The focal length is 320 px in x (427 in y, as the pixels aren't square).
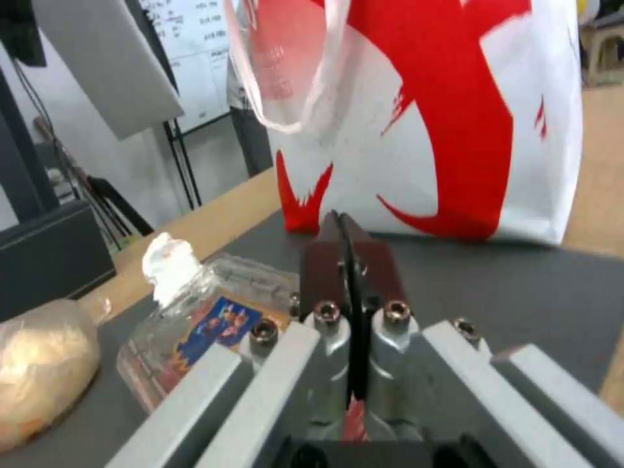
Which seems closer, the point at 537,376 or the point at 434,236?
the point at 537,376

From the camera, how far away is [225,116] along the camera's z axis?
2.816 metres

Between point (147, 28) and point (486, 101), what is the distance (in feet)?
5.858

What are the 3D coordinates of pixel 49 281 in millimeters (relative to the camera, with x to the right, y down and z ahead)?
(-354, 47, 419)

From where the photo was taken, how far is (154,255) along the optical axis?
1.028ft

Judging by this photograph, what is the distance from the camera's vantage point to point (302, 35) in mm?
238

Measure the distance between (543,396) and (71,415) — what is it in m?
0.311

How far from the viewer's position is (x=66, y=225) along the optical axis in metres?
0.427

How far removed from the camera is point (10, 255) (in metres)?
0.390

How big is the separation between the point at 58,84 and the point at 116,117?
2.841ft

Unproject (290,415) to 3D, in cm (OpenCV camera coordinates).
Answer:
(-0.5, 3.0, 6.9)

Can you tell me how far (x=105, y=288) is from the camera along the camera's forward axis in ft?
1.473

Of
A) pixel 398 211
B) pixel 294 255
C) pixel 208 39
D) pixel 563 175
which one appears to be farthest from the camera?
pixel 208 39

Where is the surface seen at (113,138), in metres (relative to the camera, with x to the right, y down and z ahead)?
(-1.529, -0.552, 2.402)

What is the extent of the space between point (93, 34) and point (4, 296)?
1.351m

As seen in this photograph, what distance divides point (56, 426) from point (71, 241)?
0.257 m

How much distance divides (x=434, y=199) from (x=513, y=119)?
65 mm

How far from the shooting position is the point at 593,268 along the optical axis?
0.202 m

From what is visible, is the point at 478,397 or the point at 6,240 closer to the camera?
the point at 478,397

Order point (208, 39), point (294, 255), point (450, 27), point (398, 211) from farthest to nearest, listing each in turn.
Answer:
1. point (208, 39)
2. point (294, 255)
3. point (398, 211)
4. point (450, 27)

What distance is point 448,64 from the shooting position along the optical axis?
199 millimetres

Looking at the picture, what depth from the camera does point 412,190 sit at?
0.818 feet

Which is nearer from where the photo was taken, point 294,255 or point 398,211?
point 398,211
